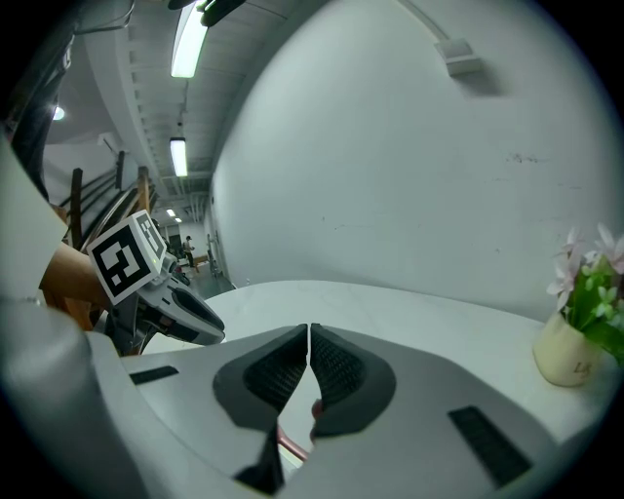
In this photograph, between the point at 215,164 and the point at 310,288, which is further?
the point at 215,164

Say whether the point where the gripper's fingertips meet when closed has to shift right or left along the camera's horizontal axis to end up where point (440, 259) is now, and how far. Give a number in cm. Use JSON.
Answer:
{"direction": "right", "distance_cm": 30.3}

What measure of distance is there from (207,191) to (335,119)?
391.4 centimetres

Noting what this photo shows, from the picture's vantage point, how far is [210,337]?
0.492 feet

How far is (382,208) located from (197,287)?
347.9 cm

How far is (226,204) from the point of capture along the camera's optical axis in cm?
171.9

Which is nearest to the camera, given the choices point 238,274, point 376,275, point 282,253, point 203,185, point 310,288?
point 376,275

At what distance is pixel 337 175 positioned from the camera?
1.466 ft

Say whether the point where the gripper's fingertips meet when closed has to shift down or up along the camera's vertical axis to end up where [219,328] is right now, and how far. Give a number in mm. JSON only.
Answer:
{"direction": "down", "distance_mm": 57}

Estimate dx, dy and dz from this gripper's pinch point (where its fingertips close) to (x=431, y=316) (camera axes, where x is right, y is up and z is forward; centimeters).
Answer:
(25.0, -8.0, 12.9)

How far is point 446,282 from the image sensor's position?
27.0 centimetres

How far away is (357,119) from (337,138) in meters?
0.09

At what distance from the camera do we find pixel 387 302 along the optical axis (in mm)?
319

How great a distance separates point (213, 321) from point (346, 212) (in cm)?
43.6

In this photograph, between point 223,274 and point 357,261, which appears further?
point 223,274

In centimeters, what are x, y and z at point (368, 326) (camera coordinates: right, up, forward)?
(11.0, -14.6, 25.8)

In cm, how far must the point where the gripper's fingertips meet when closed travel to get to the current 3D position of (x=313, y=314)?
24.0

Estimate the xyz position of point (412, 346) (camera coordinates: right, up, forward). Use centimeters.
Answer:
(16.3, -15.4, 18.5)

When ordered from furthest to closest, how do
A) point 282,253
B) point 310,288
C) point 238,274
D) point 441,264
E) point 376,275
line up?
1. point 238,274
2. point 282,253
3. point 310,288
4. point 376,275
5. point 441,264

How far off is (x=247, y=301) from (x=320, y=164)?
1.726 ft

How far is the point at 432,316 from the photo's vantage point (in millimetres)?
234

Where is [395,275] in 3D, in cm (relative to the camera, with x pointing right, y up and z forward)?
(22.9, -6.7, 36.8)

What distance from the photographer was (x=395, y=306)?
0.30 metres

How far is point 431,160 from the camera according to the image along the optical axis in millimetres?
244

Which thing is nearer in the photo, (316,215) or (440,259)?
(440,259)

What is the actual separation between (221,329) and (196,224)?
4635 mm

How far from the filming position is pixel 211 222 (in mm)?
3197
